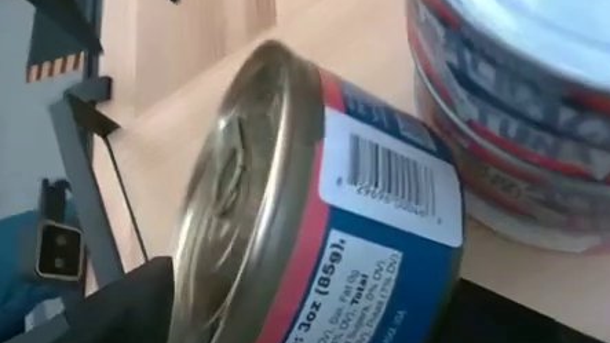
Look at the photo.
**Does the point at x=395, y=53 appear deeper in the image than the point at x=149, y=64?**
Nope

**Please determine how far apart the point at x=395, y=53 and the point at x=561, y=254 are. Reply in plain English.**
distance from the point at x=395, y=53 to the point at x=561, y=254 is roughly 0.084 metres

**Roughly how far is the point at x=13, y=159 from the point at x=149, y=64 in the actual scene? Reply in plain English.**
The distance from the point at x=13, y=159 to the point at x=149, y=64 is 1.570 metres.

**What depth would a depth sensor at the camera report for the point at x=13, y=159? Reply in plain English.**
From the lens, the point at x=13, y=159 is about 1.617 metres away.

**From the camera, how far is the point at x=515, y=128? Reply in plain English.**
The camera is separated from the point at x=515, y=128 by 0.075 metres.

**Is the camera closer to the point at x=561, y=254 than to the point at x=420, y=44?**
Nope

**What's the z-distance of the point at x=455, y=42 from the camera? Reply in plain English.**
The estimated depth of the point at x=455, y=42 from the camera is 0.071 metres.

